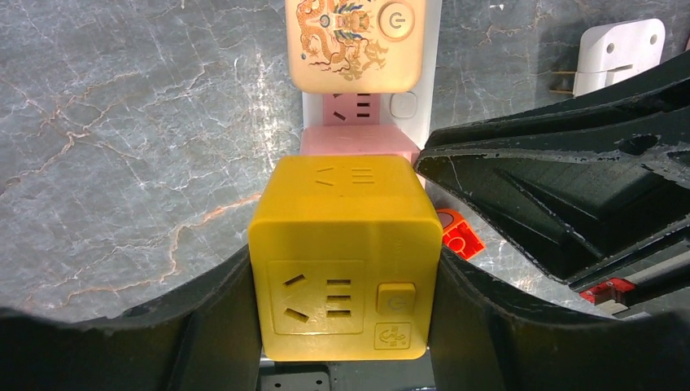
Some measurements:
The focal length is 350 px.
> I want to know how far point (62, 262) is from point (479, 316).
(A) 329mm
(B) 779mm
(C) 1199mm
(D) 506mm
A
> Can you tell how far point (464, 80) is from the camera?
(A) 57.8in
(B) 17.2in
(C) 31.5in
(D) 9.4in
D
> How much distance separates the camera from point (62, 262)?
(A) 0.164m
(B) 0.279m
B
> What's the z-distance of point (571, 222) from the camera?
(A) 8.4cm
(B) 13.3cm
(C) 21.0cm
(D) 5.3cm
B
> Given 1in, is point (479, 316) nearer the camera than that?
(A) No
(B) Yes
A
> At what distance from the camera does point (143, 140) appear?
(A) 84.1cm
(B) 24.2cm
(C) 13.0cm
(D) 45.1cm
B
